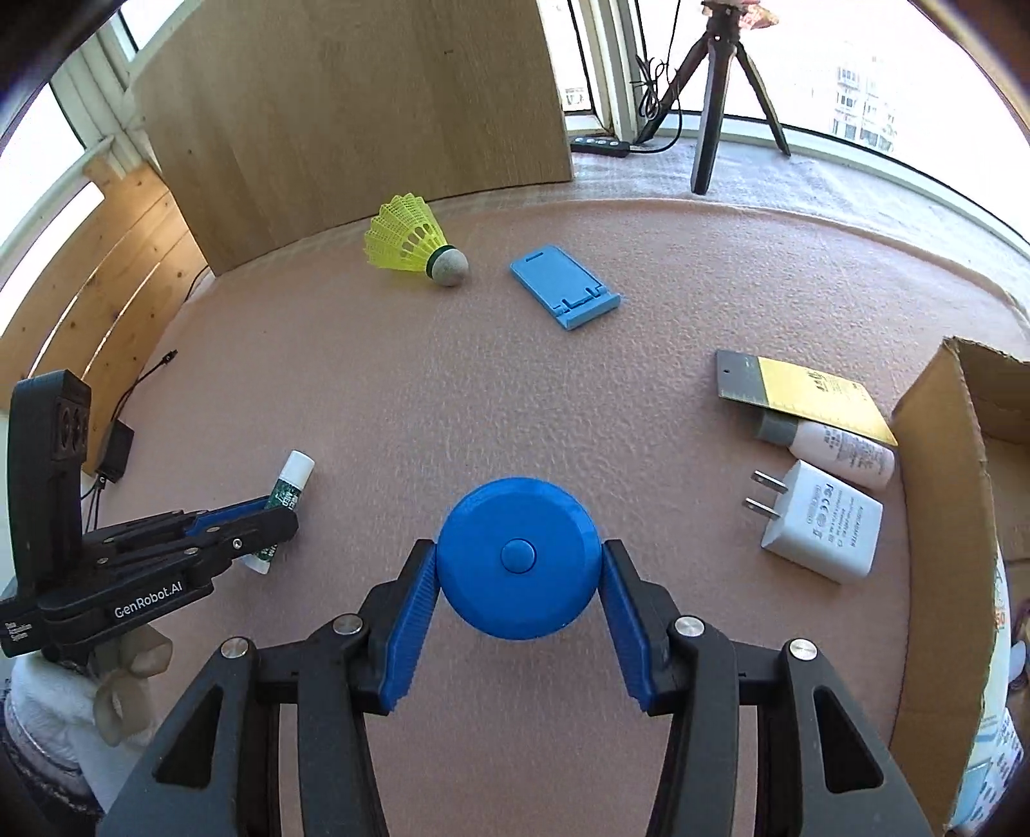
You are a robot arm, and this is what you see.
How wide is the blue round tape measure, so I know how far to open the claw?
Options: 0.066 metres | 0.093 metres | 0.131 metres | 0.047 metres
0.047 metres
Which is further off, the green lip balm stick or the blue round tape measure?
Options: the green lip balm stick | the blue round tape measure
the green lip balm stick
